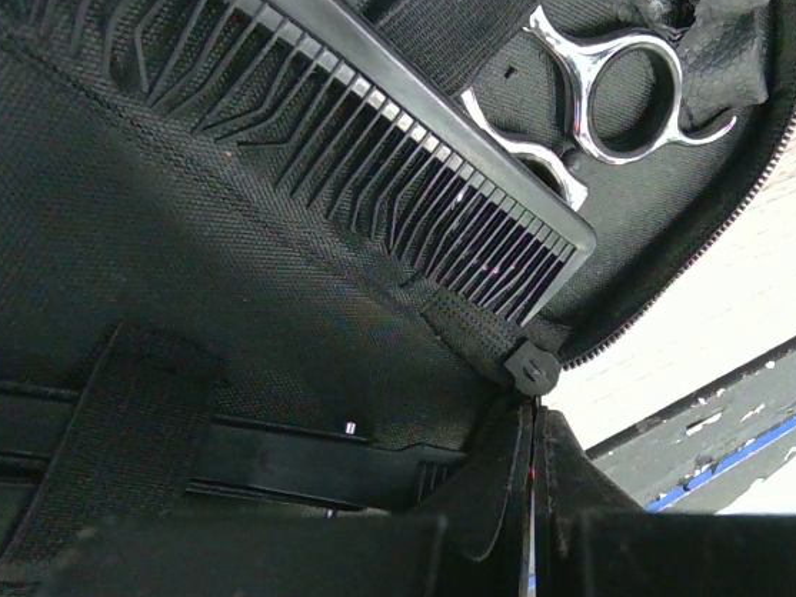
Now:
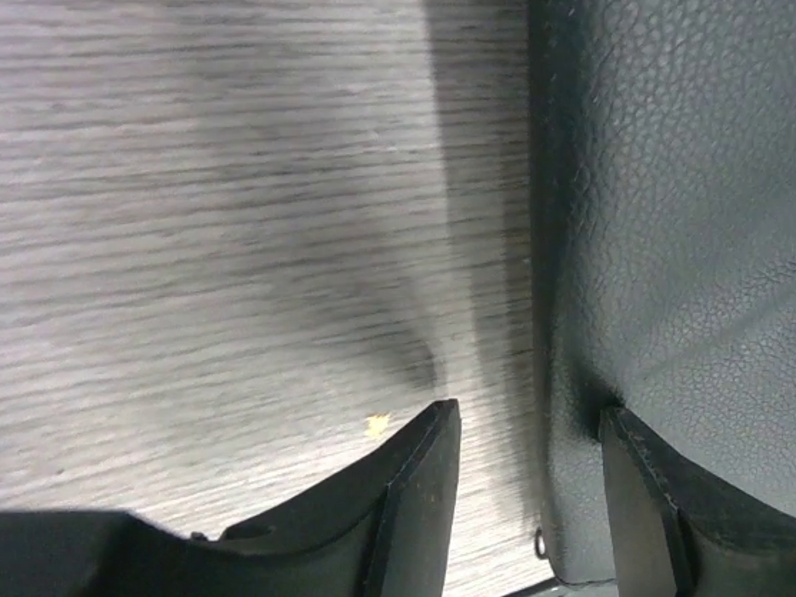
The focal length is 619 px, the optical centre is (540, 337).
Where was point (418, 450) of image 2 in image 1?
on the gripper
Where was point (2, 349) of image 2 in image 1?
out of view
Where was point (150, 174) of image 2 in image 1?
out of view
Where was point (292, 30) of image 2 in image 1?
out of view
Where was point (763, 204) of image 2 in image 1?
out of view
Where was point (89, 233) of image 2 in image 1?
out of view
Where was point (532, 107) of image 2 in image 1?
out of view
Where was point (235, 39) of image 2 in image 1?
out of view
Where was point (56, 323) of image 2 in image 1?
out of view
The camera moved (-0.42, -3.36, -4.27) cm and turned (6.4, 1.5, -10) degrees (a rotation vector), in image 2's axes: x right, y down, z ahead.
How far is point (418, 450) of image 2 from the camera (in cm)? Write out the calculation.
In image 1: it moves with the camera, so can't triangulate
Depth by eye: about 10.7 cm
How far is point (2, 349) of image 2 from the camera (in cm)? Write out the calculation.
In image 1: out of view, so can't triangulate
Depth by eye: about 10.2 cm
